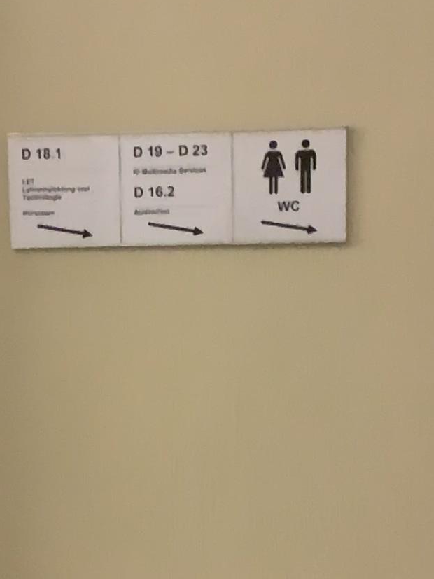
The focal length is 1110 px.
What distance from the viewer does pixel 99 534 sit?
6.99 feet

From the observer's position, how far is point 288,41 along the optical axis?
2.10 metres

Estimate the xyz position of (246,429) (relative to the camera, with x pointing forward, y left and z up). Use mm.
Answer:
(2121, -55, -268)

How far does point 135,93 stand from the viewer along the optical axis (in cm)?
211

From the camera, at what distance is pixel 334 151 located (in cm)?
210

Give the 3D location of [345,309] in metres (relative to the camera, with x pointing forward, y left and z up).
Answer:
(2.11, -0.24, -0.04)

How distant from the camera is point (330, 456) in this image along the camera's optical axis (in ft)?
6.95

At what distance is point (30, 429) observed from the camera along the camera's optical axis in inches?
83.8

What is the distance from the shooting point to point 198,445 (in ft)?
6.96

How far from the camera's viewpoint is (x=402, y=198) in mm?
2107

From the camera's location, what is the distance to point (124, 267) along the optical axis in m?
2.12
